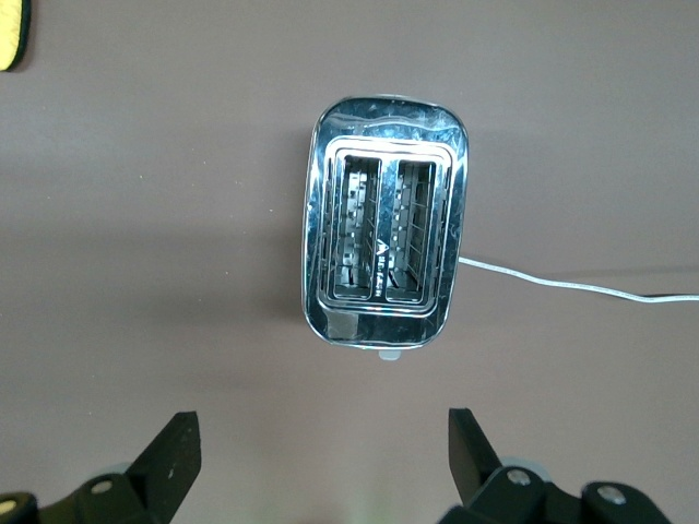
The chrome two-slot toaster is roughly 6 in across.
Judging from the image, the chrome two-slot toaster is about 10 in long.
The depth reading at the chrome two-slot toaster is 16 in.
